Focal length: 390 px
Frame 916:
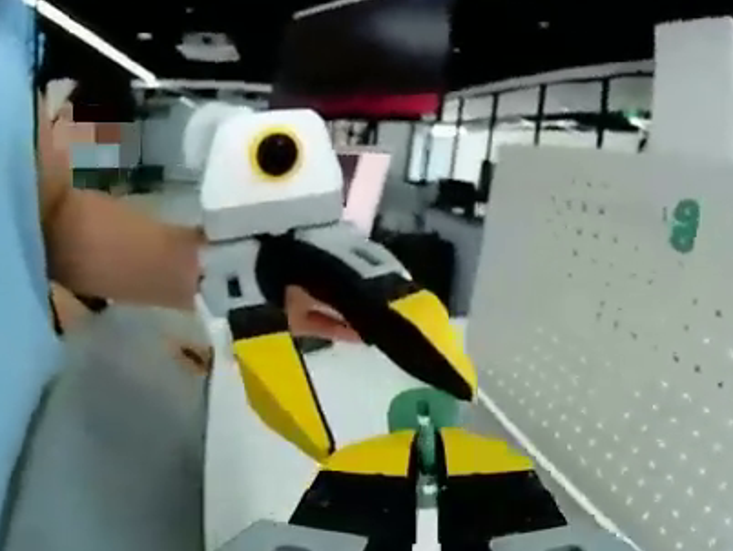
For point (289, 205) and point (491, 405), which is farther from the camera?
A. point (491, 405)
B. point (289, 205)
A

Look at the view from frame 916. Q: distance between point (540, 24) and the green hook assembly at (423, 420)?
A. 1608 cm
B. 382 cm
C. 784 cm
B

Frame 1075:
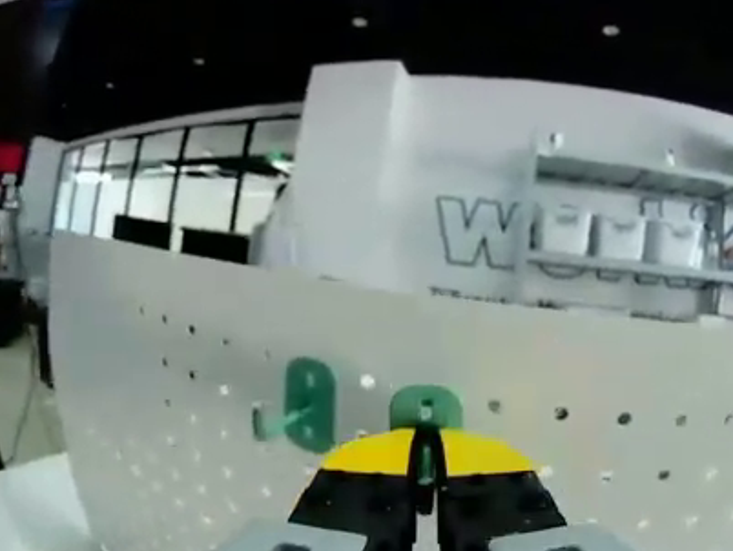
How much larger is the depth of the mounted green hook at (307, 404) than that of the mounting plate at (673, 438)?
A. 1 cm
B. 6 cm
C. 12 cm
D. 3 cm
B

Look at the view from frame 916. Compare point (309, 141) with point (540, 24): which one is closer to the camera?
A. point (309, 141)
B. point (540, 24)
A

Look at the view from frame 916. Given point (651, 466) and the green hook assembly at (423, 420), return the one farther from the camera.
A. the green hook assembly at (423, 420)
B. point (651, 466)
B

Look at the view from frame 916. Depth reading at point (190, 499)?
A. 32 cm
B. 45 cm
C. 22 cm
A

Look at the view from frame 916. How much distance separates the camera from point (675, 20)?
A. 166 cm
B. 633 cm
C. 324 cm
A

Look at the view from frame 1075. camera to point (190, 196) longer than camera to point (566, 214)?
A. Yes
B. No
A

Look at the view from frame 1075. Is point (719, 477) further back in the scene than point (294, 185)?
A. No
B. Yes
A

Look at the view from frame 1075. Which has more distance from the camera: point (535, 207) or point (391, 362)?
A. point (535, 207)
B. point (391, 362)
A

